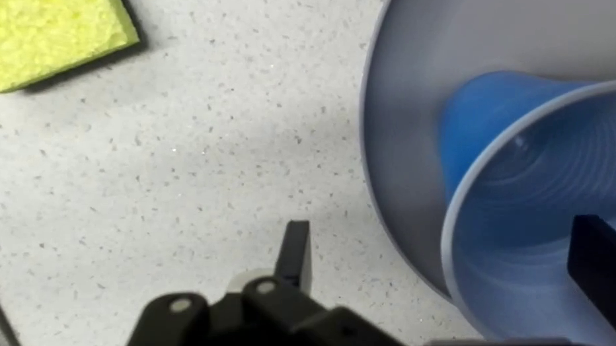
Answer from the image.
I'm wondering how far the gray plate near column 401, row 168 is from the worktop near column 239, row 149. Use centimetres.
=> About 8.5cm
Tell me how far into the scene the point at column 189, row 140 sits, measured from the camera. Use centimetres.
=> About 25.5cm
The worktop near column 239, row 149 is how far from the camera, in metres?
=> About 0.255m
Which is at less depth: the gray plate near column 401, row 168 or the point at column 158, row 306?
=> The point at column 158, row 306
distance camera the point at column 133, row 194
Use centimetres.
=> About 26.6cm
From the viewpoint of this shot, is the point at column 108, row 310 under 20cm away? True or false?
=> False
